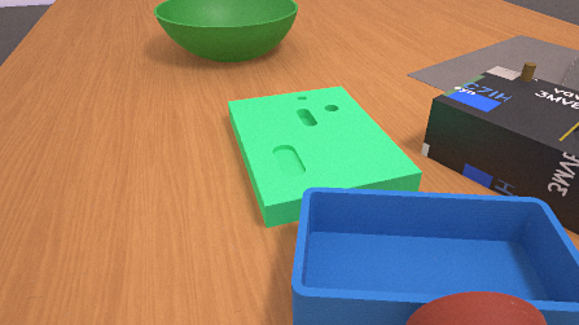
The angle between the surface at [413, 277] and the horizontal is 0°.
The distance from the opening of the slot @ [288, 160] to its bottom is 0.4cm.
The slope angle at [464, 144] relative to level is 90°.
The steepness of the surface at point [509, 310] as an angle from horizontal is 10°.
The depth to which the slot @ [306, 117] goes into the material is 0.8cm.
